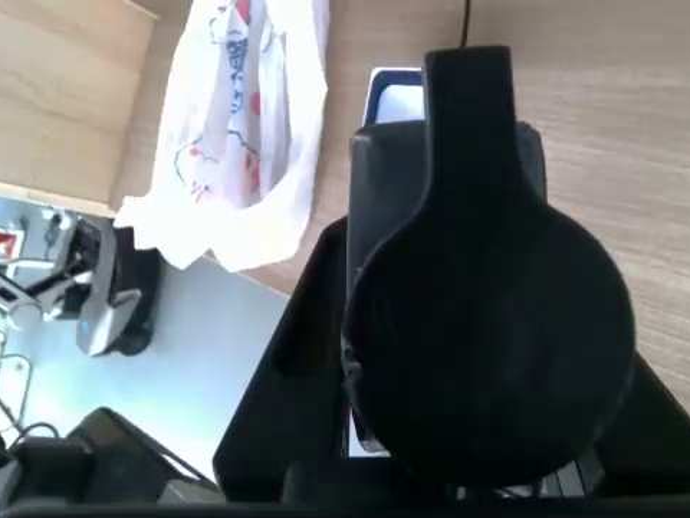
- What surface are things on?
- A light wood-grain tabletop
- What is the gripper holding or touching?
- It seems to be holding a dark object with a round body and a short, straight neck, though the view is too dark to be certain.
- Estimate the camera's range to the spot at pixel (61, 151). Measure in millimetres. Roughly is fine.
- roughly 769mm
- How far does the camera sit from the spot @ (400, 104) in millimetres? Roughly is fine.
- roughly 384mm
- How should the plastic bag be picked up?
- Pinch a bunched fold of the thin plastic and lift gently so that it doesn't tear.
